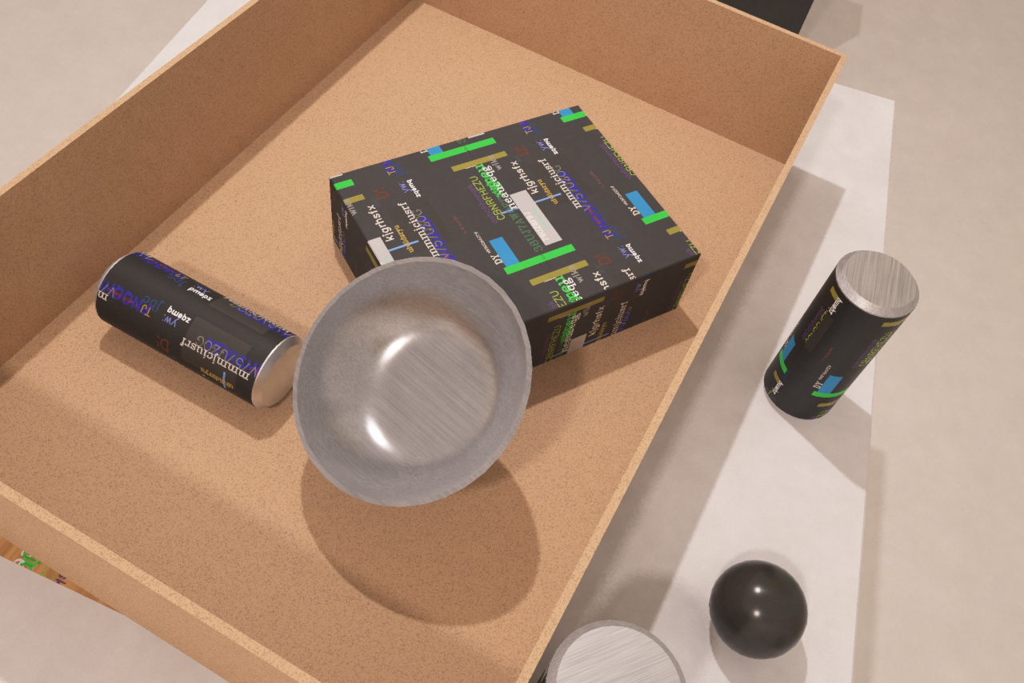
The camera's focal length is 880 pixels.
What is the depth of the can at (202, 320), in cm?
56.5
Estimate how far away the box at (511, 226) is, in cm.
67.5
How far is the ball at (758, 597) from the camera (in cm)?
48.9
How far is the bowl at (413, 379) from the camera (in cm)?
50.0
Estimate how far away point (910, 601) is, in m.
1.23
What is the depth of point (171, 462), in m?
0.56
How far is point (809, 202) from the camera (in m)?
0.77
